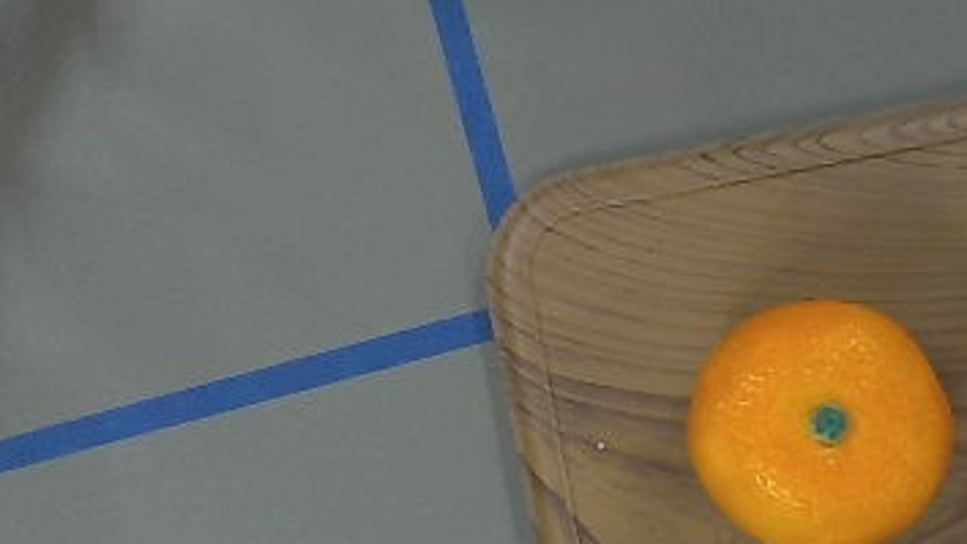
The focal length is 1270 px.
Looking through the camera, the orange at x=818, y=419 is about 0.329 m away.
The orange at x=818, y=419 is approximately 0.068 m in width.
